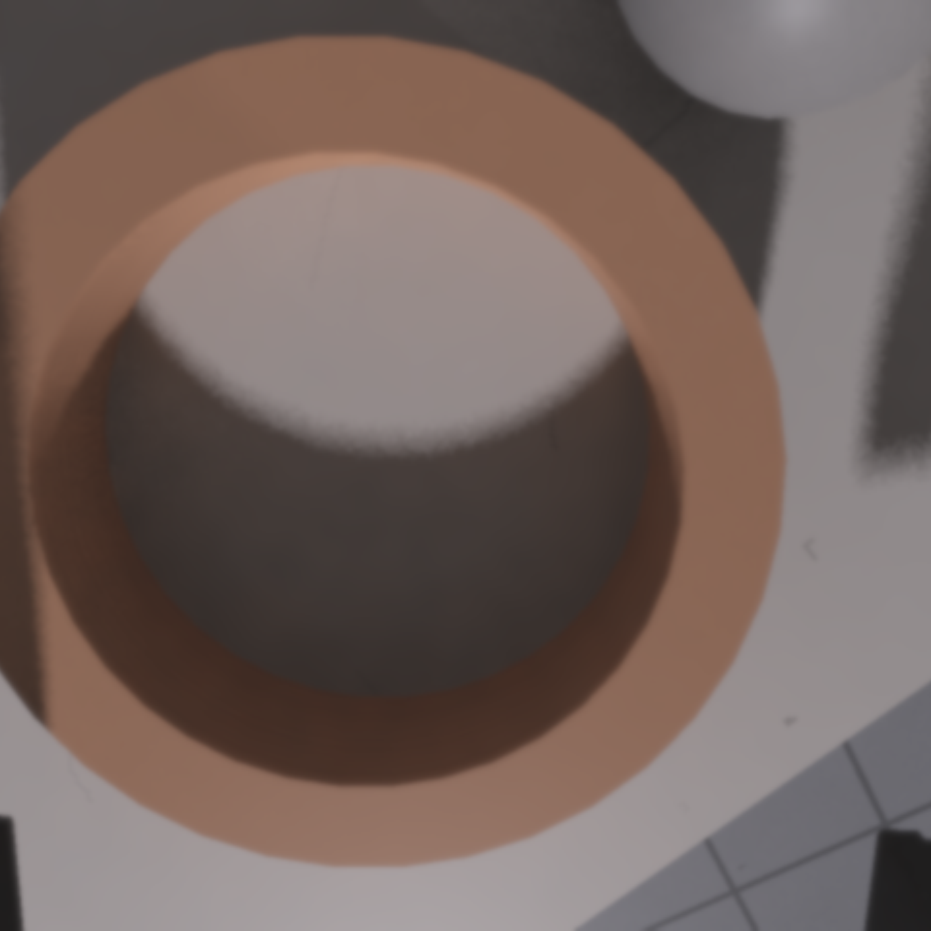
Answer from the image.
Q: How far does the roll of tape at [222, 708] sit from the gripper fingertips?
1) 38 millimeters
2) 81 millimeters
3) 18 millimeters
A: 1
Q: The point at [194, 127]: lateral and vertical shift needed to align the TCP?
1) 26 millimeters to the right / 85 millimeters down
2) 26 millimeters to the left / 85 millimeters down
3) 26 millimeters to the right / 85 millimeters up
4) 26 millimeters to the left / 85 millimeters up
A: 4
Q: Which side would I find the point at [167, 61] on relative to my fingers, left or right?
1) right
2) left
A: 2
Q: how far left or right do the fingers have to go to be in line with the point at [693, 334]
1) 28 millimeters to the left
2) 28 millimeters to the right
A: 2
